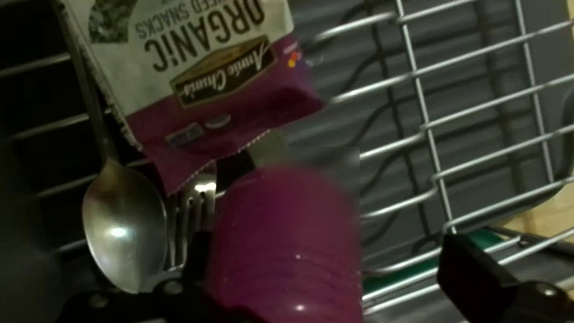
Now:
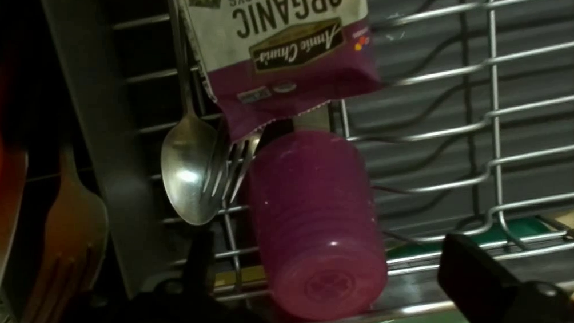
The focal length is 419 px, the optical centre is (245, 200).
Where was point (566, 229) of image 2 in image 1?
[519, 235]
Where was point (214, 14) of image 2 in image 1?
[123, 49]
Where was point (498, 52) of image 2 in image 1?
[418, 65]
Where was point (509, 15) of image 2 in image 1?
[419, 30]
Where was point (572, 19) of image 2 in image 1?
[474, 32]
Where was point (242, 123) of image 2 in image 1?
[175, 171]
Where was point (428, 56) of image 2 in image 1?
[351, 78]
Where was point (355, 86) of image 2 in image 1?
[293, 110]
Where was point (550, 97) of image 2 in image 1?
[471, 106]
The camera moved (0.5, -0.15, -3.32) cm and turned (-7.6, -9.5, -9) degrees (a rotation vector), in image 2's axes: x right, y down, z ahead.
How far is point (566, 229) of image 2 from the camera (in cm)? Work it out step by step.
Match in image 1: (519, 235)
Lens distortion: small
Corrected for the turn = (519, 235) rotated by (7.6, 9.5, 9) degrees = (622, 234)
Parallax in x = 622 − 566 = 56 px
Pixels from centre = 622 − 245 = 377 px
Depth = (focal length × move right − pixels from centre × move ahead) ÷ parallax = (419 × 0.5 − 377 × (-3.32)) ÷ 56 = (209.5 − (-1251.64)) ÷ 56 = 1461.14 ÷ 56 = 26.1 cm
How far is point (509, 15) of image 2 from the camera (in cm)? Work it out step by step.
Match in image 1: (419, 30)
Lens distortion: small
Corrected for the turn = (419, 30) rotated by (7.6, 9.5, 9) degrees = (557, -19)
Parallax in x = 557 − 509 = 48 px
Pixels from centre = 557 − 245 = 312 px
Depth = (focal length × move right − pixels from centre × move ahead) ÷ parallax = (419 × 0.5 − 312 × (-3.32)) ÷ 48 = (209.5 − (-1035.84)) ÷ 48 = 1245.34 ÷ 48 = 25.9 cm
